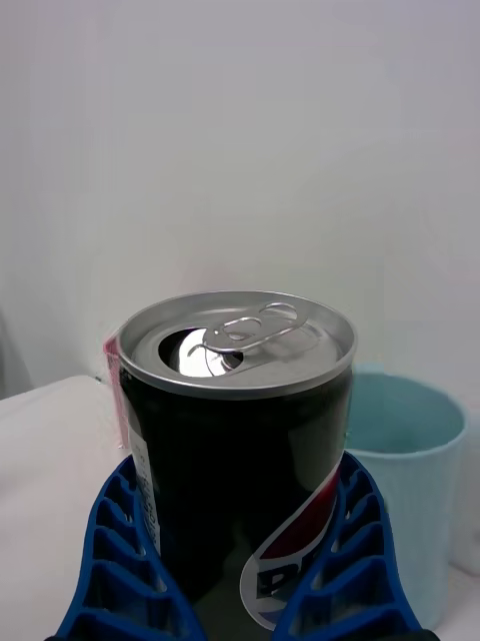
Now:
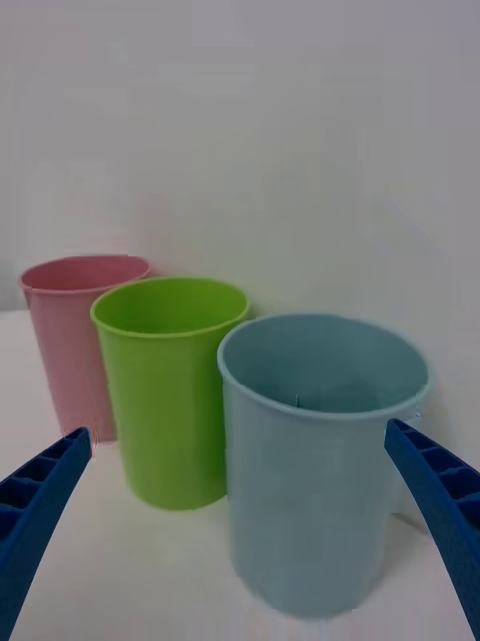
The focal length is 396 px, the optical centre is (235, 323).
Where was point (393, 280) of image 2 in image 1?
[427, 341]
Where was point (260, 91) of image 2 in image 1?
[304, 193]
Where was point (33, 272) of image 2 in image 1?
[113, 342]
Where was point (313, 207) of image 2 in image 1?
[353, 282]
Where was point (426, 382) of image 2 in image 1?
[462, 426]
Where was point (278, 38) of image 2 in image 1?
[317, 156]
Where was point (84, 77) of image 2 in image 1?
[155, 183]
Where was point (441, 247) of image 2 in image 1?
[465, 313]
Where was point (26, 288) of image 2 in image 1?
[109, 355]
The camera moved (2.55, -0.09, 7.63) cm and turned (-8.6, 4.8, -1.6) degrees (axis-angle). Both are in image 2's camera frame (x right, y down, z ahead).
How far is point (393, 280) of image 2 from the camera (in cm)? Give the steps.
Match in image 1: (427, 341)
Lens distortion: small
Corrected for the turn = (427, 341) rotated by (8.6, -4.8, 1.6) degrees = (388, 287)
Disparity in y = 287 - 280 = 7 px, too small to triangulate
Depth by eye ~ 35.5 cm
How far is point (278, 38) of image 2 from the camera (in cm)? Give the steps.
Match in image 1: (317, 156)
Lens distortion: too large to triangulate
Depth by eye ~ 35.0 cm
